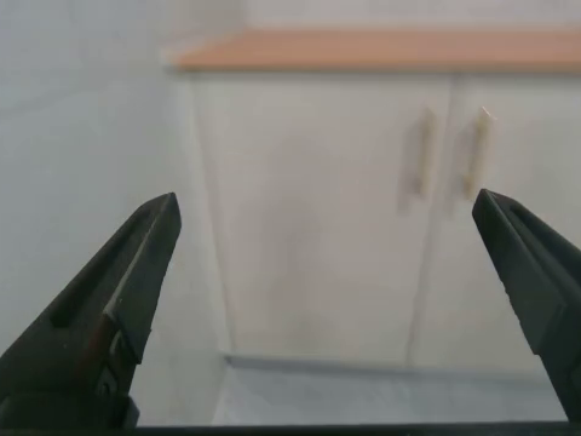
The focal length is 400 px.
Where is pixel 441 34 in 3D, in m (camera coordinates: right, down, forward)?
(0.318, -0.387, 0.822)

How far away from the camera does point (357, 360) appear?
0.899 m

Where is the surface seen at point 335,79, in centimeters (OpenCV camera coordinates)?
(6.9, -21.1, 59.9)

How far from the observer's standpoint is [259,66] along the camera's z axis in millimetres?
601

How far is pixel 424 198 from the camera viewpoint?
679 mm

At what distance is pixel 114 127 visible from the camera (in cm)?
55.2

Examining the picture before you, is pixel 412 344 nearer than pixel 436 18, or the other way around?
pixel 412 344

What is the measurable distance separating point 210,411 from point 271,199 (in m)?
0.531

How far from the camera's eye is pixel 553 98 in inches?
22.81

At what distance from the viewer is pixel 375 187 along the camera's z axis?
67.9 cm

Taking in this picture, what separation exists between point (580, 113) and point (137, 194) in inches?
27.10

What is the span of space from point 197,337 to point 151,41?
1.832 ft

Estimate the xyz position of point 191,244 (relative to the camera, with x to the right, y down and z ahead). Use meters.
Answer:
(-0.191, 0.050, 0.768)

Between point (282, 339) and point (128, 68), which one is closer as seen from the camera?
point (128, 68)

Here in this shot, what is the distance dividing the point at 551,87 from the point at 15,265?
732 millimetres

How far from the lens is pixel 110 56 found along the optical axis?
1.769ft

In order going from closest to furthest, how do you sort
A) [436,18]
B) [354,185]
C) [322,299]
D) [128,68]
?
[128,68] → [354,185] → [322,299] → [436,18]

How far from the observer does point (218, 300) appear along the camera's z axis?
0.849m

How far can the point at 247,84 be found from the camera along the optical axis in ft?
2.028

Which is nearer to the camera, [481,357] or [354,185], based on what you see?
[354,185]

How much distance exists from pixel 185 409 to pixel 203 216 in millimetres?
383

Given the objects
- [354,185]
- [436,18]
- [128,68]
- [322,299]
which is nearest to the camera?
[128,68]

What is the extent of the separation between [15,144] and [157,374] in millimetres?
435
